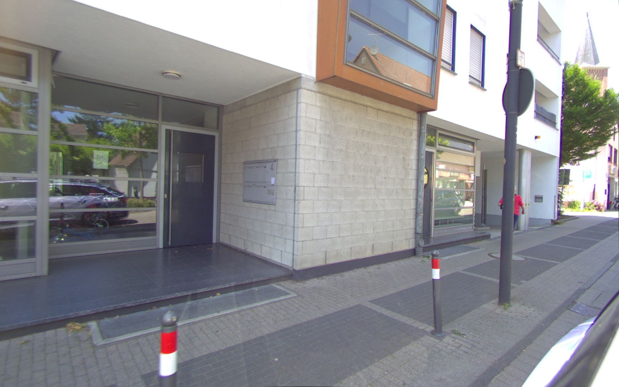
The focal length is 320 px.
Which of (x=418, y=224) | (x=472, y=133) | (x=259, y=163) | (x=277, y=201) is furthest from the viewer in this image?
(x=472, y=133)

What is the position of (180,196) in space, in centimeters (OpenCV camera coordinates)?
(-244, 12, 628)

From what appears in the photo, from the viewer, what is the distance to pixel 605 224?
14119 mm

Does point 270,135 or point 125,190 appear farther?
point 125,190

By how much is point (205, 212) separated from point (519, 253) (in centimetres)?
724

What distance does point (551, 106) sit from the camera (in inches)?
561

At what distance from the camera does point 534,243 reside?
8.87 meters

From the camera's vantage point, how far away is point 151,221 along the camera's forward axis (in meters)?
5.97

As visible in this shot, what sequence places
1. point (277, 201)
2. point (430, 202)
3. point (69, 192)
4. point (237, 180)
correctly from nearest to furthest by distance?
point (277, 201) < point (237, 180) < point (430, 202) < point (69, 192)

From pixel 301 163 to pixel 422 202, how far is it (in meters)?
3.23

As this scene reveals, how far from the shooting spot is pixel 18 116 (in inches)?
153

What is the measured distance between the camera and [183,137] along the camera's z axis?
6.29 meters

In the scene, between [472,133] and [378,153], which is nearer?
[378,153]

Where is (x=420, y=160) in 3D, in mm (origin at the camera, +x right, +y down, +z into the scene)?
(2432, -602, 6739)

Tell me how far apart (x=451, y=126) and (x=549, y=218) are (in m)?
9.60

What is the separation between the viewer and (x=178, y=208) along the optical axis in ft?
20.5

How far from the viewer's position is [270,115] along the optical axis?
5409mm

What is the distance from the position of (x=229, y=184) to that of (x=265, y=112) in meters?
1.80

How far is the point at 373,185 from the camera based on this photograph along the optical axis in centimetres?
587

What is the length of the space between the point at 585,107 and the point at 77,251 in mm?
20373

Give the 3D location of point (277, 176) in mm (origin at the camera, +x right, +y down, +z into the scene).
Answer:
(-456, -205, 5227)

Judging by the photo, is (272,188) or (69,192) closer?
(272,188)

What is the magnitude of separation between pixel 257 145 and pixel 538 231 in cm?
1117
